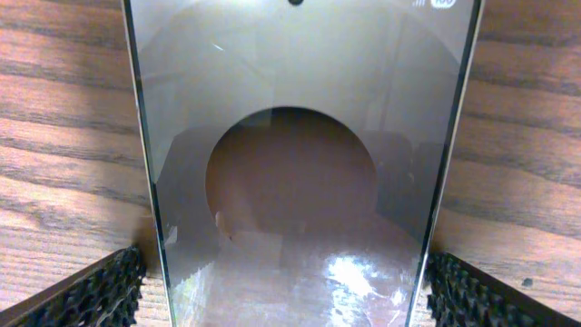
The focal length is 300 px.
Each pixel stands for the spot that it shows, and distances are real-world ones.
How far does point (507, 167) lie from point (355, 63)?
0.175 ft

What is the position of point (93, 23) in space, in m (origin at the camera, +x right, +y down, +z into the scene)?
(-0.050, -0.035, 0.074)

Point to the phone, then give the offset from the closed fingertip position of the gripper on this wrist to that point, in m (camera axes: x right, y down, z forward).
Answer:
[300,136], offset (0.003, -0.041, -0.018)

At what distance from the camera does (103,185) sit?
0.292 feet

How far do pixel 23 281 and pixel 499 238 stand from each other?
0.528 feet

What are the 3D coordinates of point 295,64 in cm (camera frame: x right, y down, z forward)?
(0.1, -2.4, 7.2)

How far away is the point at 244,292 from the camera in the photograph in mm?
93

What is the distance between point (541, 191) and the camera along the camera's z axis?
0.278 ft

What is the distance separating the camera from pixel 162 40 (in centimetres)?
7.1

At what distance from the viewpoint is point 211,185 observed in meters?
0.083

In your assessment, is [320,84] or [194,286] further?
[194,286]

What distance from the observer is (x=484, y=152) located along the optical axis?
3.20 inches

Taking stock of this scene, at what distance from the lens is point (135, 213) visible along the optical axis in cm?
9.2

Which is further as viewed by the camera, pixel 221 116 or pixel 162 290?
pixel 162 290

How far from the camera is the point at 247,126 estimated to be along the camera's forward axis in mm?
77

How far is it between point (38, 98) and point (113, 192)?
1.26 inches
